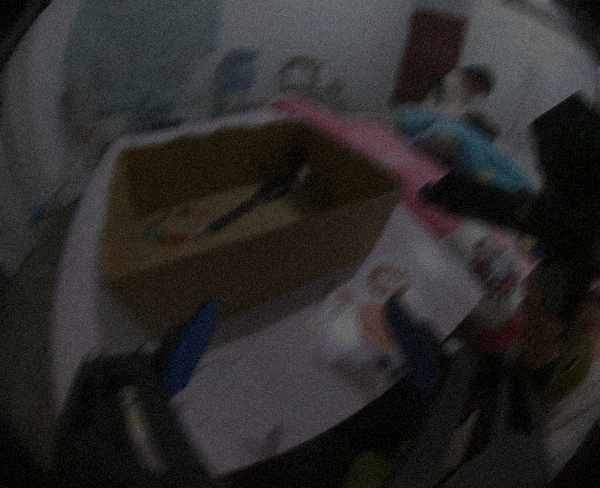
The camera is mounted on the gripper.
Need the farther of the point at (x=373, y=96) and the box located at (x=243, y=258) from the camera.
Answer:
The point at (x=373, y=96)
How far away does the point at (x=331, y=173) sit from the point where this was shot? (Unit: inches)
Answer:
13.5in
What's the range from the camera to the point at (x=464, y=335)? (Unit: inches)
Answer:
12.2in
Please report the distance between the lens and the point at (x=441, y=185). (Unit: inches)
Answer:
3.2in
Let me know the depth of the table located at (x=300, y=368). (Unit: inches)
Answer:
7.7in
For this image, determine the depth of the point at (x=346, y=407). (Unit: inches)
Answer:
6.8in
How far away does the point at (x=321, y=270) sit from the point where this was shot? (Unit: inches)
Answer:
10.4in
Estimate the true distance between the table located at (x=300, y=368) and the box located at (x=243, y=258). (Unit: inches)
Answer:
4.8in
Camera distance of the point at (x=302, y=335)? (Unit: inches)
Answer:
8.7in
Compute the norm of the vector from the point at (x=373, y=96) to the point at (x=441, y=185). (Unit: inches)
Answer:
122.2in
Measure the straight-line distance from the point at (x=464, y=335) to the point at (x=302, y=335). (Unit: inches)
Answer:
12.3in
